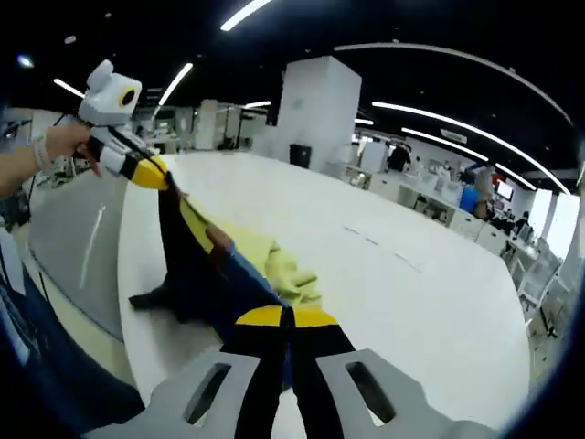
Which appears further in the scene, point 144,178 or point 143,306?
point 143,306

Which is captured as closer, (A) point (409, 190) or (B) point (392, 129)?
(A) point (409, 190)

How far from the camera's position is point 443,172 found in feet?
13.416

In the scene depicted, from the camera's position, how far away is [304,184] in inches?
38.60

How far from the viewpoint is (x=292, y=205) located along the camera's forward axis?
669 millimetres

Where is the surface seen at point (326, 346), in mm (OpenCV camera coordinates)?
(16, 52, 67)

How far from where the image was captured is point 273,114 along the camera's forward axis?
3.556m

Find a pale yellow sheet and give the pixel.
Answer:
[279, 265]

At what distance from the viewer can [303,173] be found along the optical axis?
1.267 meters

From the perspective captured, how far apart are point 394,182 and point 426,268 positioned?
2013 mm

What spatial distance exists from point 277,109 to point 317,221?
3.688 meters

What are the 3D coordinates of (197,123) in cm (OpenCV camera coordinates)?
(-331.6, -358.5, 591.7)

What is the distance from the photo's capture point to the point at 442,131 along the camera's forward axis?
390.2 cm

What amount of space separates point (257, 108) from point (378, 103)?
4503 mm

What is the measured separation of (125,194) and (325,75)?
312.4cm

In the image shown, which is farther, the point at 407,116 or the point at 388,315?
the point at 407,116

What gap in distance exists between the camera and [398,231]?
60.2 centimetres

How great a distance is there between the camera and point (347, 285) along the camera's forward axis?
12.99 inches
